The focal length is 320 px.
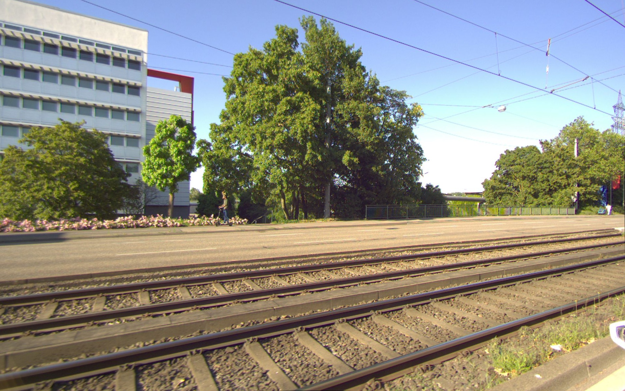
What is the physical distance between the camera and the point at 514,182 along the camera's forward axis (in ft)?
171

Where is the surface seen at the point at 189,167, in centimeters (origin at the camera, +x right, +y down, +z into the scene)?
(-804, -188, 2050)

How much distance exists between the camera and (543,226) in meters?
19.7

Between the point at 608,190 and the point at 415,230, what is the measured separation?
7479 cm

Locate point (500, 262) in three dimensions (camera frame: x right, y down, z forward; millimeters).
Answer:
(4757, 1578, 8195)

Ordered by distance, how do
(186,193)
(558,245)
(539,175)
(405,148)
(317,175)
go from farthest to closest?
(186,193), (539,175), (405,148), (317,175), (558,245)

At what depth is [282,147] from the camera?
21.1 metres

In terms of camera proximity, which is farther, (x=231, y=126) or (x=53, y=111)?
(x=53, y=111)

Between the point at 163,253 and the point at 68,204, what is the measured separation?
24720 mm

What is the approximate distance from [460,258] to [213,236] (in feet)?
32.6

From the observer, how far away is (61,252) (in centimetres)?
960

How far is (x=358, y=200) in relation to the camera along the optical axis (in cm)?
2780

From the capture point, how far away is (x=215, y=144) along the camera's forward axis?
2500cm

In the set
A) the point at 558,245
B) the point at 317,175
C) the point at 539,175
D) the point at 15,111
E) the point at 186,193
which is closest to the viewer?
the point at 558,245

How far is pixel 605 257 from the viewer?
9644 mm

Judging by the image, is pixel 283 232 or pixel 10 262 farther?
pixel 283 232

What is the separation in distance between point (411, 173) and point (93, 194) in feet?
108

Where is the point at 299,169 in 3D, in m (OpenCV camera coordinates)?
(-1.14, -1.97, 23.41)

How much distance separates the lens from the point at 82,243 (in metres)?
11.5

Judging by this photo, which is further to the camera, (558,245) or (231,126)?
(231,126)

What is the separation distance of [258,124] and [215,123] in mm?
6019

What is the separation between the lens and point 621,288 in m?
6.13

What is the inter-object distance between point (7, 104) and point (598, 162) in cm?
8111
